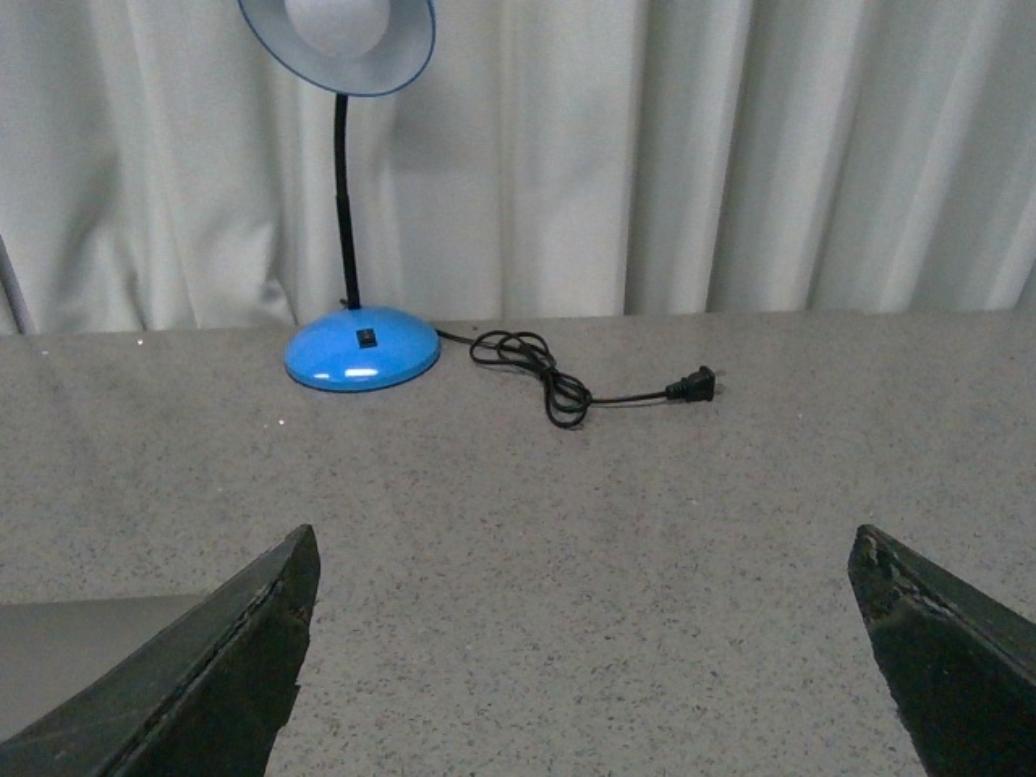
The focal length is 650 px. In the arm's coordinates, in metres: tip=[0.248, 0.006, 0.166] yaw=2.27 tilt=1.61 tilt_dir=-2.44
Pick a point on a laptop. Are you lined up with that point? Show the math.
Laptop: at (65, 649)
Spot straight below the gripper: below the image
Offset right in the image ~ -0.233 m
Offset up in the image ~ 0.139 m
Image right, in the arm's axes = (cos(yaw), sin(yaw)) = (cos(2.27), sin(2.27)) = (-0.644, 0.765)
Image up, in the arm's axes = (-sin(yaw), cos(yaw)) = (-0.765, -0.644)
Move = offset right * image right + offset up * image up = -0.233 * (-0.644, 0.765) + 0.139 * (-0.765, -0.644) = (0.044, -0.268) m
Target = tip + move = (0.248, 0.006) + (0.044, -0.268) = (0.292, -0.262) m
Length of the move = sqrt(0.044**2 + (-0.268)**2) = 0.272 m
Lined up (within 0.02 m)? 0.272 >= 0.02, so no
